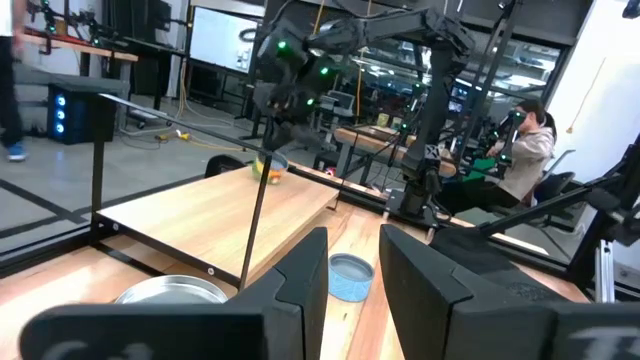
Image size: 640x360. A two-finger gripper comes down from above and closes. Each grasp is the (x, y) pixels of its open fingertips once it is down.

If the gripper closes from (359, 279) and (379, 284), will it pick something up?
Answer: Yes

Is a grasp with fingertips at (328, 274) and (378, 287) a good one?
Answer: Yes

